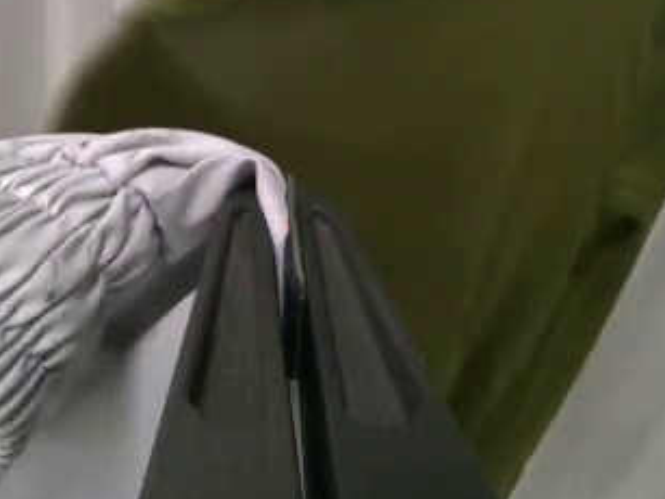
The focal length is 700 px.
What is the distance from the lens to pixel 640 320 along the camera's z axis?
98.0 cm

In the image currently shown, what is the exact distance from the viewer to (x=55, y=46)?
4.104 ft

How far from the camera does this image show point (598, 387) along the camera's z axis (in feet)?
3.43

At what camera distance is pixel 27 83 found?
1.33 meters

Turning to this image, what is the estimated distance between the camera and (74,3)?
3.858 ft

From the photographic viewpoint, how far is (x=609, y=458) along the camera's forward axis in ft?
3.56

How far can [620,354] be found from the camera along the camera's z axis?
1.01 m
